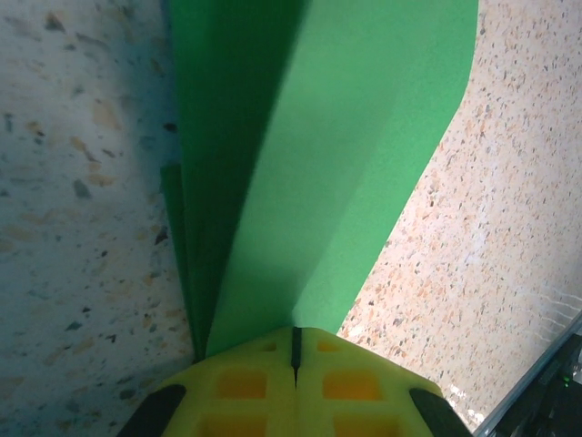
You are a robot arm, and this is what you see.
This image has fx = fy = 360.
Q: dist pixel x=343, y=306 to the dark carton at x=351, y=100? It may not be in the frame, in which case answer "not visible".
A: not visible
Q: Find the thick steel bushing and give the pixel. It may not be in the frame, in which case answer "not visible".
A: not visible
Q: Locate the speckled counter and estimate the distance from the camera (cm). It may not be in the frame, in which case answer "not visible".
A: x=509, y=209, 17.3 cm
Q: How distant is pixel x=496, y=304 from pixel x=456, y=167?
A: Approx. 11.0 cm.
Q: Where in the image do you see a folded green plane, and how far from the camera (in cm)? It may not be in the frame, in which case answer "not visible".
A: x=346, y=164, 8.3 cm
